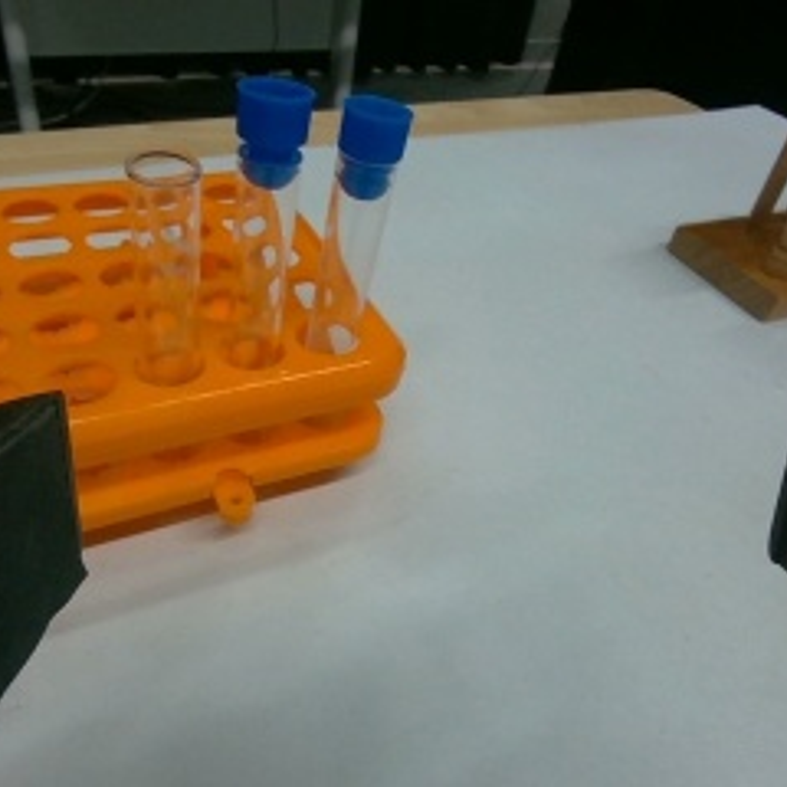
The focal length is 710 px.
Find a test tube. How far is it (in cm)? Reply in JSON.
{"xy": [378, 119], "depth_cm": 15.6}
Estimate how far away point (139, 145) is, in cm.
43.4
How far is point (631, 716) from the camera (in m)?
0.18
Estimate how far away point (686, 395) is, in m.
0.28
